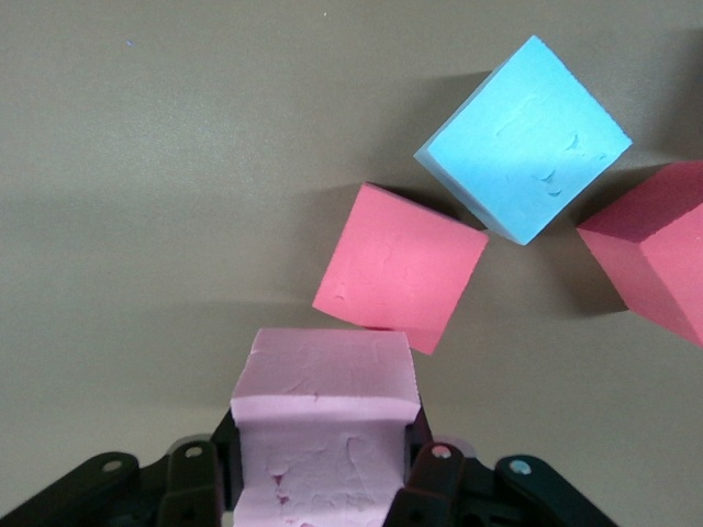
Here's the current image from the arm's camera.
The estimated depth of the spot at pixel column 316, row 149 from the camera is 236 millimetres.
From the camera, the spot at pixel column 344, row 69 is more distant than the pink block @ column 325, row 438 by 98 millimetres.
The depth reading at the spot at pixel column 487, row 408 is 265 millimetres.
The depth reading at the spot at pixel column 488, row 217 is 197 millimetres.
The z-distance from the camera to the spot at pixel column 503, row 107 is 172 millimetres.
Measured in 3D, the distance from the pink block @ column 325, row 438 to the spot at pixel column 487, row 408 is 168 millimetres.
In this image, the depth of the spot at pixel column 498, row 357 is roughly 257 millimetres.
